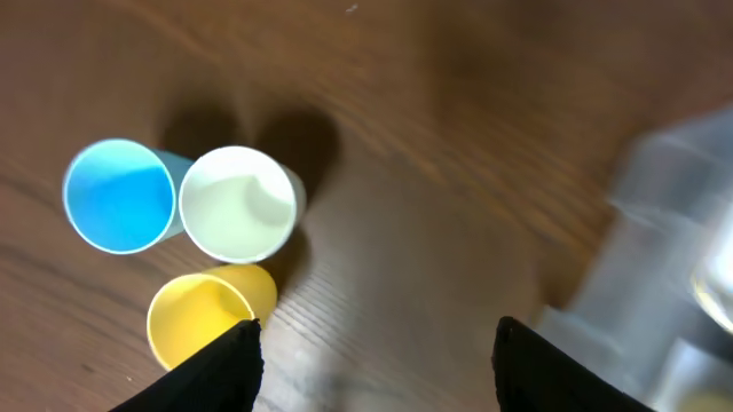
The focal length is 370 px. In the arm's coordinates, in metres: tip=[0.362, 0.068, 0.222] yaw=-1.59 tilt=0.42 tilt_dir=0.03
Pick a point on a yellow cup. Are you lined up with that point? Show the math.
Yellow cup: pixel (212, 298)
Where the gripper would land: (373, 234)
Gap right in the picture ~ -0.138 m
Gap up in the picture ~ -0.057 m
Picture right, in the arm's axes = (cos(yaw), sin(yaw)) = (cos(-1.59), sin(-1.59)) = (-0.019, -1.000)
Picture up, in the arm's axes = (-sin(yaw), cos(yaw)) = (1.000, -0.019)
Move = gap right * picture right + gap up * picture up = -0.138 * (-0.019, -1.000) + (-0.057) * (1.000, -0.019) = (-0.054, 0.139) m
Target = tip + move = (0.362, 0.068) + (-0.054, 0.139) = (0.308, 0.207) m
Distance to move = sqrt((-0.054)**2 + 0.139**2) = 0.149 m
Lined up (within 0.02 m)? 0.149 >= 0.02, so no
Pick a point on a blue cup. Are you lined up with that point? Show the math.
Blue cup: pixel (123, 177)
Where the gripper would land: (373, 234)
Gap right in the picture ~ -0.196 m
Gap up in the picture ~ 0.046 m
Picture right, in the arm's axes = (cos(yaw), sin(yaw)) = (cos(-1.59), sin(-1.59)) = (-0.019, -1.000)
Picture up, in the arm's axes = (-sin(yaw), cos(yaw)) = (1.000, -0.019)
Move = gap right * picture right + gap up * picture up = -0.196 * (-0.019, -1.000) + 0.046 * (1.000, -0.019) = (0.050, 0.195) m
Target = tip + move = (0.362, 0.068) + (0.050, 0.195) = (0.412, 0.263) m
Distance to move = sqrt(0.050**2 + 0.195**2) = 0.201 m
Lined up (within 0.02 m)? 0.201 >= 0.02, so no
